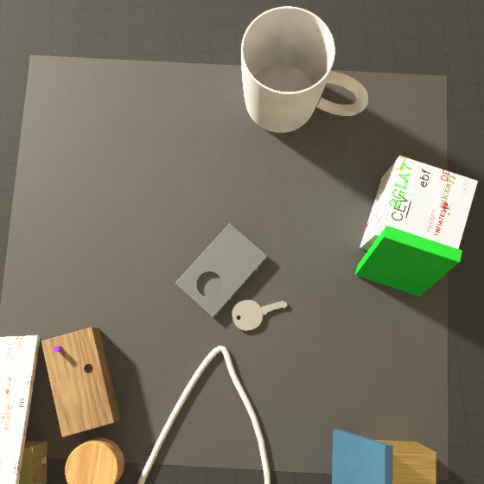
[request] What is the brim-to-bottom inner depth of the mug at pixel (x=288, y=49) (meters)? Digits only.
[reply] 0.09
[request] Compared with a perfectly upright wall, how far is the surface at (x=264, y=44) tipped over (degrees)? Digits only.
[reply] 2
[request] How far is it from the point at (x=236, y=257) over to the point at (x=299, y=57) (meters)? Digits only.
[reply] 0.20
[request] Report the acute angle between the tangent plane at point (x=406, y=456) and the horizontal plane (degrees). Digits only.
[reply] 0
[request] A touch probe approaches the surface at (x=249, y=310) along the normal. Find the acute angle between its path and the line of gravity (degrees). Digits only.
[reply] 0
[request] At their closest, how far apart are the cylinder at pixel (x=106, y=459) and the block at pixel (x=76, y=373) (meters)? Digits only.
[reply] 0.01
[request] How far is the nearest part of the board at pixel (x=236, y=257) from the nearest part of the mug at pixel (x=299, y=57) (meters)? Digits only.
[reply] 0.10
